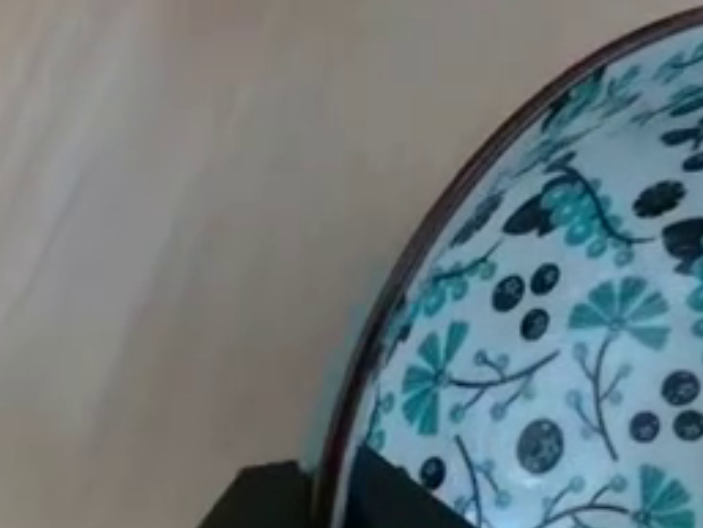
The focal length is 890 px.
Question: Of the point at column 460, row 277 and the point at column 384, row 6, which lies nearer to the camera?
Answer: Between the point at column 460, row 277 and the point at column 384, row 6, the one closer to the camera is the point at column 460, row 277.

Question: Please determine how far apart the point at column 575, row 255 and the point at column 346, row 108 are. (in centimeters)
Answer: The segment joining the point at column 575, row 255 and the point at column 346, row 108 has a length of 5.5 cm.

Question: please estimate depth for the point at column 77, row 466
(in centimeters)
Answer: The point at column 77, row 466 appears at a camera distance of 16.1 cm.

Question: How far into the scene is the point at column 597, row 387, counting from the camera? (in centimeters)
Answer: In this image, the depth of the point at column 597, row 387 is roughly 16.1 cm.

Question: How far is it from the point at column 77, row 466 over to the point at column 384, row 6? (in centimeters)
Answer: A string stretched from the point at column 77, row 466 to the point at column 384, row 6 would measure 10.8 cm.

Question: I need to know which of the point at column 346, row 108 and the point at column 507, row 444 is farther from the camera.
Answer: Between the point at column 346, row 108 and the point at column 507, row 444, the one lying at greater depth is the point at column 346, row 108.

